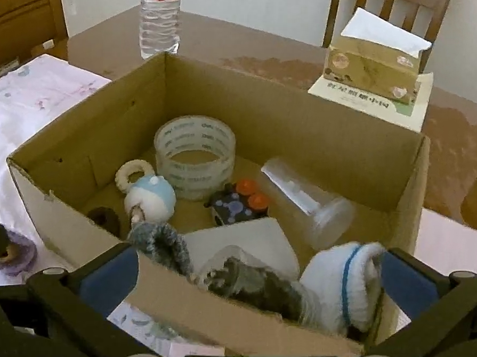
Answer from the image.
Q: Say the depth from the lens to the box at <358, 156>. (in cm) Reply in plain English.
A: Roughly 37.5 centimeters.
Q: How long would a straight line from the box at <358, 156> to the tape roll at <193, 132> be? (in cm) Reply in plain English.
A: It's about 17.8 centimeters.
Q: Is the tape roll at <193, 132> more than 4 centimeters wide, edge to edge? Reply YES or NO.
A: YES
